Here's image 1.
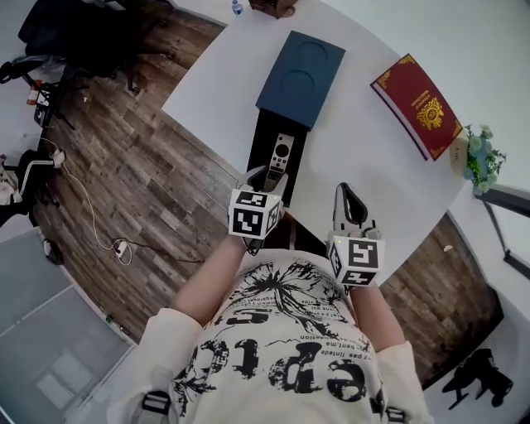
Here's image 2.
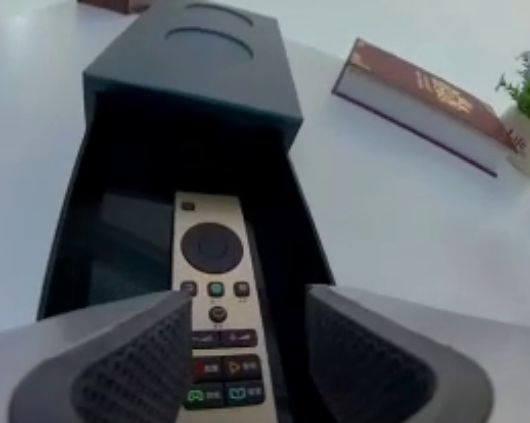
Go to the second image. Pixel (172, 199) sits 19cm from the camera.
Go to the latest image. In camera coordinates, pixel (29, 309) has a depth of 14cm.
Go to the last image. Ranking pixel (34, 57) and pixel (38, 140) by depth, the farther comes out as pixel (34, 57).
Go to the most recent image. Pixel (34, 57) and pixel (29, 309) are 28cm apart.
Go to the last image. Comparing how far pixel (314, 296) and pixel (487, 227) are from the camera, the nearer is pixel (314, 296).
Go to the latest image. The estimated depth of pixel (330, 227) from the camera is 24cm.
